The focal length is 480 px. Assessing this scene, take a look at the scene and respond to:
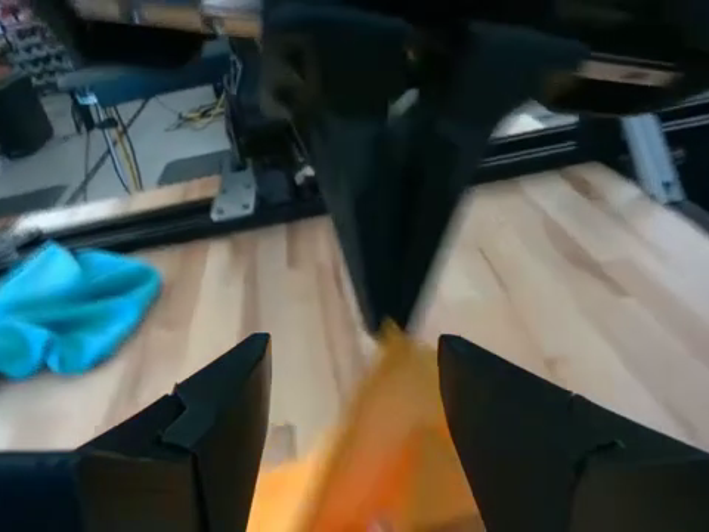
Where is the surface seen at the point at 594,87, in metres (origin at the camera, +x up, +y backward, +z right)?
(0.058, -0.163, 0.078)

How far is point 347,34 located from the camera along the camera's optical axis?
10.0cm

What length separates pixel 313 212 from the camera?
540 mm

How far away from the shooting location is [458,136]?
116 mm

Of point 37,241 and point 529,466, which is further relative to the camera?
point 37,241

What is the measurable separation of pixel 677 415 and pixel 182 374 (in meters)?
0.333

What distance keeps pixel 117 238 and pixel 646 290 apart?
20.78 inches

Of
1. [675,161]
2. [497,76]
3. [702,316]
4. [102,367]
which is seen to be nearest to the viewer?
[497,76]

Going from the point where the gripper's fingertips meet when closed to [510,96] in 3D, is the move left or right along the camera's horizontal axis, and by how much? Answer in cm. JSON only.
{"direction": "right", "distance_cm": 3.5}

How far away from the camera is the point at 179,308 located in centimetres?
44.2

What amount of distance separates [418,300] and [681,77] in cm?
10.1

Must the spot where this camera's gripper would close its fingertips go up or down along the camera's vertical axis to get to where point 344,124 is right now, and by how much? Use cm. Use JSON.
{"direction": "up", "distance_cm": 5.3}

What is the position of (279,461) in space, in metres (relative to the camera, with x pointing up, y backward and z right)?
(-0.123, -0.296, -0.047)

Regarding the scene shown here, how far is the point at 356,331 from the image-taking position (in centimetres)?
38.4

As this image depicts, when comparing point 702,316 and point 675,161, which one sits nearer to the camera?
point 702,316

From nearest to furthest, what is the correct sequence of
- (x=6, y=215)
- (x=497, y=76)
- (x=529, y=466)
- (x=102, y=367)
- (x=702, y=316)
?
(x=529, y=466)
(x=497, y=76)
(x=702, y=316)
(x=102, y=367)
(x=6, y=215)

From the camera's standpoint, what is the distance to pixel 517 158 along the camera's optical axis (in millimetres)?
556

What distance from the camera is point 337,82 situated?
106 mm

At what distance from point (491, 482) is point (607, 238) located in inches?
16.18

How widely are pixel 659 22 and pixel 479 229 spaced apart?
0.348 metres

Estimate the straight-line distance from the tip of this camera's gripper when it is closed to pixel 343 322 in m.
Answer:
0.286

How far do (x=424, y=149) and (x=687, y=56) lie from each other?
0.266 ft

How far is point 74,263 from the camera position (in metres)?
0.464

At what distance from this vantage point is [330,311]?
16.12 inches

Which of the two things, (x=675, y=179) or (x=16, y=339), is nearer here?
(x=16, y=339)

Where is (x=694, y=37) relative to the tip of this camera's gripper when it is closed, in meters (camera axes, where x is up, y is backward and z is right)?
(0.072, -0.006, 0.077)

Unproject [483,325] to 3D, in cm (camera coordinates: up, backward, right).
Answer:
(-4.5, -37.1, 9.7)
